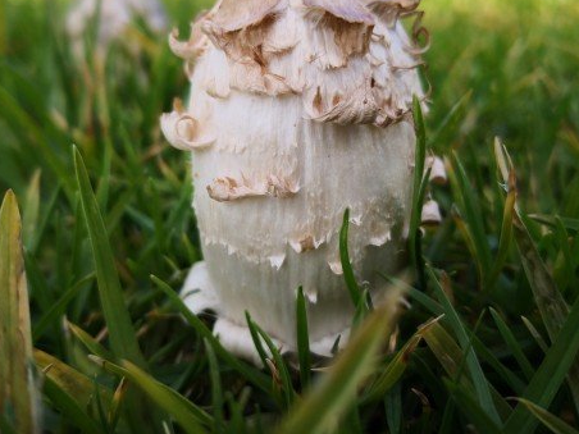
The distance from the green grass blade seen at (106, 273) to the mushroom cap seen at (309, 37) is 58 mm.
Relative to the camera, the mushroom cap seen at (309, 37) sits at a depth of 190 mm.
